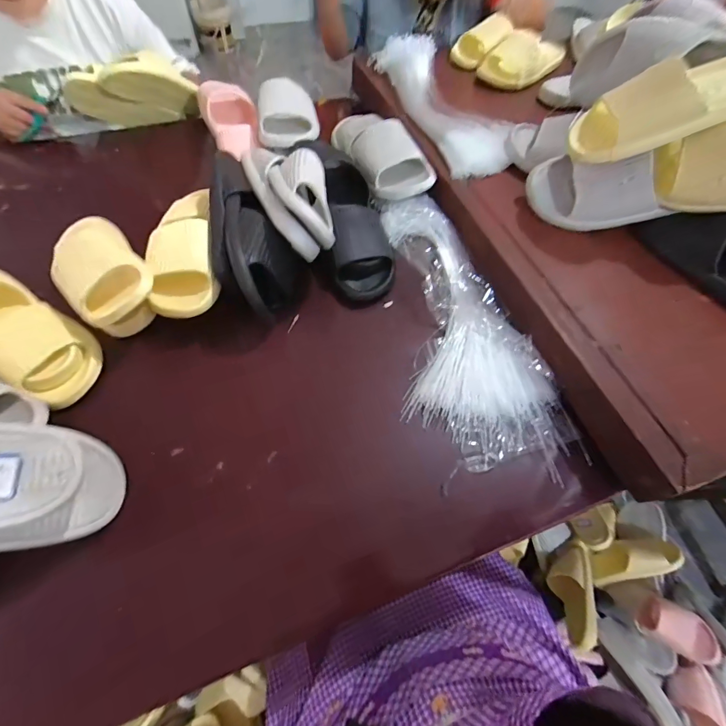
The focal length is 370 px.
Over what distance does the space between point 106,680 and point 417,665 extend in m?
0.38

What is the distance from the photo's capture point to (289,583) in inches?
21.90

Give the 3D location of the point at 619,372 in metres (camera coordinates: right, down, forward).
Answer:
(0.306, 0.011, 0.438)

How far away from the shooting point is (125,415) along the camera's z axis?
50.6 cm

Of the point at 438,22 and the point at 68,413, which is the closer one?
the point at 68,413

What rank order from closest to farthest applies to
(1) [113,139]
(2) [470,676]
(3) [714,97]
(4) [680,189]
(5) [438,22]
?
(2) [470,676] < (3) [714,97] < (4) [680,189] < (1) [113,139] < (5) [438,22]

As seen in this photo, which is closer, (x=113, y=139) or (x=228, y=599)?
(x=228, y=599)

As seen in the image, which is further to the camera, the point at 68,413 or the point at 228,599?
the point at 228,599

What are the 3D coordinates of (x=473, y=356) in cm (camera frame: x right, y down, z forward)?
(15.1, -1.0, 50.1)

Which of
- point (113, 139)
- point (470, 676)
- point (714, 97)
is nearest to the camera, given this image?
point (470, 676)

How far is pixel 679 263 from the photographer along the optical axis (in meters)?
0.53

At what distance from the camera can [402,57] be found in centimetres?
75.9

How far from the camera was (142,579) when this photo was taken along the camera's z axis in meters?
0.49

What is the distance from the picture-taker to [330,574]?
56.7cm

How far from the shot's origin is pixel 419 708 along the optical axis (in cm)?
36.5

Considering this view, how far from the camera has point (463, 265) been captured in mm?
577

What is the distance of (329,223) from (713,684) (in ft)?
4.36

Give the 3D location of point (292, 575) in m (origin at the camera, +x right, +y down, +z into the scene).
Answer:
(-0.107, 0.324, 0.559)

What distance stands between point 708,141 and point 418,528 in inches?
26.02

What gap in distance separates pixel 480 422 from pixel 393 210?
382mm

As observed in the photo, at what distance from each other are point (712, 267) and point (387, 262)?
451 mm

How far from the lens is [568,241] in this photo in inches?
22.57

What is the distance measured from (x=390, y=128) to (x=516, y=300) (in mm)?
379
